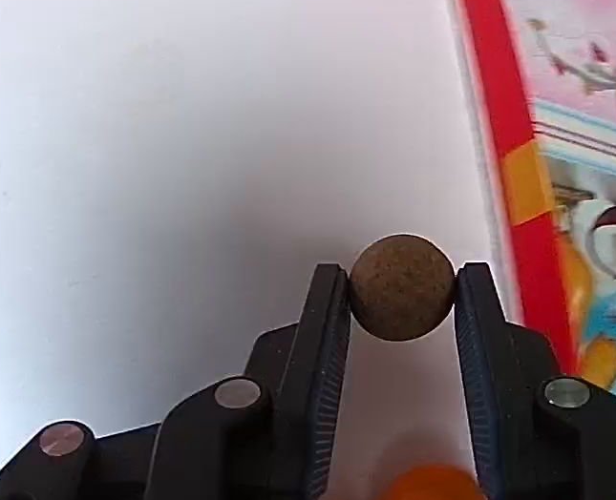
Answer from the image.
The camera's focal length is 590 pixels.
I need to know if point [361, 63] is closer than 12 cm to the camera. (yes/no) no
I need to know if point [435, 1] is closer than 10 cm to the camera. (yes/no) no
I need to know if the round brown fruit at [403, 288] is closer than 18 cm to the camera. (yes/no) yes
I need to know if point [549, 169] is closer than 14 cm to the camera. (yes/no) no
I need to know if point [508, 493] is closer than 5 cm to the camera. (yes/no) no
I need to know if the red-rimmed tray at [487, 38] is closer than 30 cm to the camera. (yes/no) yes
